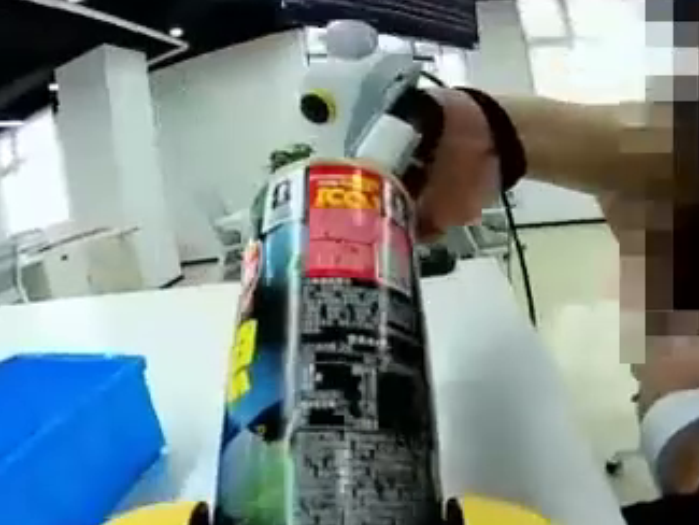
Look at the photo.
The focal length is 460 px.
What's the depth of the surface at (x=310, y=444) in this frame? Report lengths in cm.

9.3 cm

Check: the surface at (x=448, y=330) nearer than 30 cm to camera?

No

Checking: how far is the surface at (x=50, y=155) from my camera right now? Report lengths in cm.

454.8 cm

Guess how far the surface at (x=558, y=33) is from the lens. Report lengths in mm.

3737 mm

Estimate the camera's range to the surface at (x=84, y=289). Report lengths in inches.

112.1 in

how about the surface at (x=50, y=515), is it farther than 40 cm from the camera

No

